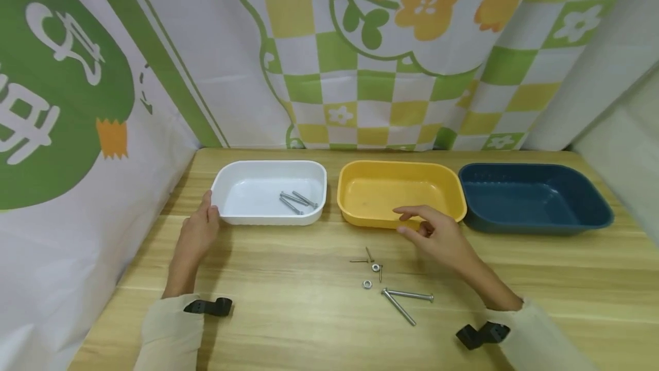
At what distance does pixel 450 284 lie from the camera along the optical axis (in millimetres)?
443

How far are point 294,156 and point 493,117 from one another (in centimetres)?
48.1

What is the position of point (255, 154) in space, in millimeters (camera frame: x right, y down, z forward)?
(-197, -98, 699)

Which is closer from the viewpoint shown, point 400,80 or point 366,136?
point 400,80

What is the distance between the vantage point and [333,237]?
0.510 m

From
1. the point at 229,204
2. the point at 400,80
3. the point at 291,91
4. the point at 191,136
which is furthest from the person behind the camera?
the point at 191,136

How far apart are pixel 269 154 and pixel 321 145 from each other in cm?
15.0

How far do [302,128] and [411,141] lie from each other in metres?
0.272

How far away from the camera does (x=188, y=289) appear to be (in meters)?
0.393

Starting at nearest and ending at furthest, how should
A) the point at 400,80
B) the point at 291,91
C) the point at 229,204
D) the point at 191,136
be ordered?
the point at 400,80
the point at 291,91
the point at 229,204
the point at 191,136

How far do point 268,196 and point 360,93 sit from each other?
0.322 m

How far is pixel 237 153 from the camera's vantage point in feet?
2.311

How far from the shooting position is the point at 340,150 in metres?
0.682

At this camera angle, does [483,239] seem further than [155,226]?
No

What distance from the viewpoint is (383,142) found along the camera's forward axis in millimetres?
617

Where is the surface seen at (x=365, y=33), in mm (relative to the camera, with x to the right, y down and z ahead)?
(67, -280, 413)

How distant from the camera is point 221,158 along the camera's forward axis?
0.691 meters

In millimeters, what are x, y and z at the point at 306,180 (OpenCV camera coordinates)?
(-44, -13, 590)

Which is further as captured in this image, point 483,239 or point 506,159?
point 506,159

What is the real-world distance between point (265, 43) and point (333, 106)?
180mm

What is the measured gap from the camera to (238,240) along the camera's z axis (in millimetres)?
519

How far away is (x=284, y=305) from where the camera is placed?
43.2 cm

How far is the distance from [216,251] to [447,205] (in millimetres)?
490
